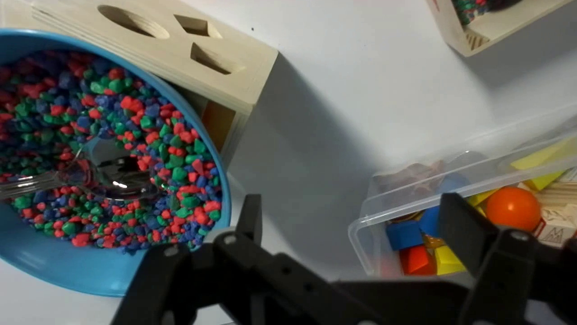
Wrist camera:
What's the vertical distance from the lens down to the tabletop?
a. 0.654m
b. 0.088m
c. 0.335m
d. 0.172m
c
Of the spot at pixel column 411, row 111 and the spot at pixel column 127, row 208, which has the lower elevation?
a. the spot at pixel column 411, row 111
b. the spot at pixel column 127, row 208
a
